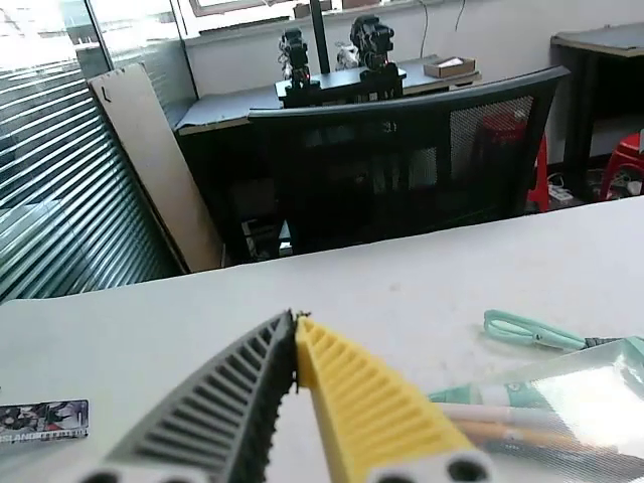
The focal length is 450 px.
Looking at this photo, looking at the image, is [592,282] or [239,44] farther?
[239,44]

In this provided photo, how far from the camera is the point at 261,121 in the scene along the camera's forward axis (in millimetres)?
689

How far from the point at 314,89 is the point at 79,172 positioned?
723mm

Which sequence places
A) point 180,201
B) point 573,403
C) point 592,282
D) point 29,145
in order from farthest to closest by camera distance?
point 180,201 → point 29,145 → point 592,282 → point 573,403

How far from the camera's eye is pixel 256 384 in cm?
9.9

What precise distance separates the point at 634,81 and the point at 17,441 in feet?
9.37

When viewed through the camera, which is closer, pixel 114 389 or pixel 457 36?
pixel 114 389

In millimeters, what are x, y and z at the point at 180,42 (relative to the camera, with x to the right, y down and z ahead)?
(-675, -943, 2156)

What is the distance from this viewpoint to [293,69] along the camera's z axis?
1.36m

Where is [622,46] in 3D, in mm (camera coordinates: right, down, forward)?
(1248, -817, 1889)

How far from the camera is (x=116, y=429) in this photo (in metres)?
0.45

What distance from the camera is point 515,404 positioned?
0.39m

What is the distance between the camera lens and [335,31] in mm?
2233

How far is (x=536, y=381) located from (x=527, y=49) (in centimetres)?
240.8

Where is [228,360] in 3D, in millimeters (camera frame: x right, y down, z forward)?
(-22, 27, 105)

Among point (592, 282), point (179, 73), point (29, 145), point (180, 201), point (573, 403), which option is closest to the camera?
point (573, 403)

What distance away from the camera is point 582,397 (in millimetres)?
386

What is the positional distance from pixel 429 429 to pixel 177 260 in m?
1.40

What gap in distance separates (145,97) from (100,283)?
682 mm

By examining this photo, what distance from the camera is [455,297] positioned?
0.54 m

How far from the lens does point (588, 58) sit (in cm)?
231.8

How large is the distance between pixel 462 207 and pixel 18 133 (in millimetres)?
833

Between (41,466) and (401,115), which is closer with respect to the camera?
(41,466)
